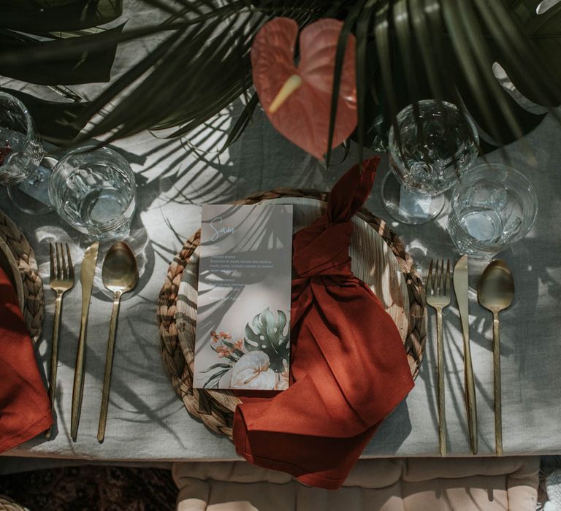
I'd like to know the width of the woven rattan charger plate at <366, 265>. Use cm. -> 28.1
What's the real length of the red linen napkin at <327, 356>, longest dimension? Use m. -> 0.332
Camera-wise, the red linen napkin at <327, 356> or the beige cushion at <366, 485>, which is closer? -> red linen napkin
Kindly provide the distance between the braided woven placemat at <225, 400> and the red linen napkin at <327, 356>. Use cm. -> 11.7
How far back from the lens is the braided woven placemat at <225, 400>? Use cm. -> 89.4
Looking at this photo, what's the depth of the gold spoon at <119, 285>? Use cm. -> 95.0
